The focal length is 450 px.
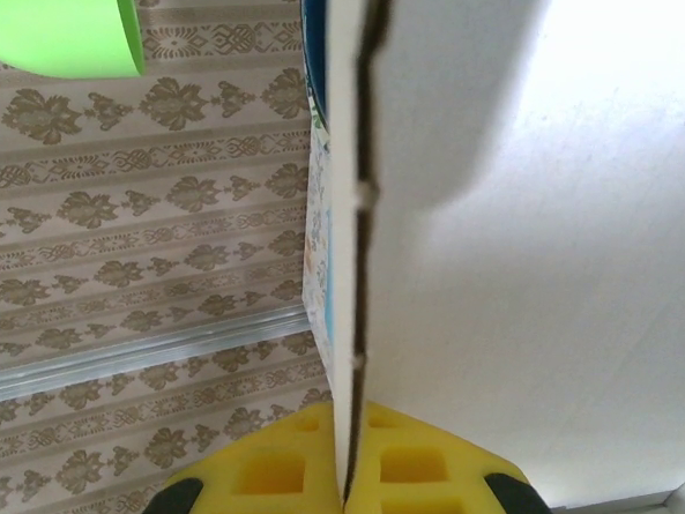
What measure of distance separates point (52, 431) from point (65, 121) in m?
0.563

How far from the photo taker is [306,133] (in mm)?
590

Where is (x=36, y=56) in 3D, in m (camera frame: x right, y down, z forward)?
(-0.191, -0.125, 0.275)

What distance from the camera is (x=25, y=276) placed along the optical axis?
63.4 centimetres

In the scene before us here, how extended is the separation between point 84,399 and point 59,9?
73.4cm

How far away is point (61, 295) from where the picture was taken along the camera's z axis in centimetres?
68.7

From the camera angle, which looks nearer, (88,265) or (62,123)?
(62,123)

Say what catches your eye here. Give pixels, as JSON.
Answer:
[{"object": "paper box", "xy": [519, 266]}]

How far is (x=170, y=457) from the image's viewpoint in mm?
756

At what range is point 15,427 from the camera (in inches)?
29.85

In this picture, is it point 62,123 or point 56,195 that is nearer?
point 62,123

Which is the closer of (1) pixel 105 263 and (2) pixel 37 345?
(1) pixel 105 263

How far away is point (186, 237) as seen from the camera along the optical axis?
0.674m

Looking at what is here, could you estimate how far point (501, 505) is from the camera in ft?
0.188

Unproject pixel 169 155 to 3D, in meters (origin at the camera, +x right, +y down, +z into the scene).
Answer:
(-0.214, -0.126, 0.553)

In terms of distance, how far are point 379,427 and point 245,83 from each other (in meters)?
0.500

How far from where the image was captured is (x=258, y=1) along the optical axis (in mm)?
445

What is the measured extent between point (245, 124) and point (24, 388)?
2.104 ft
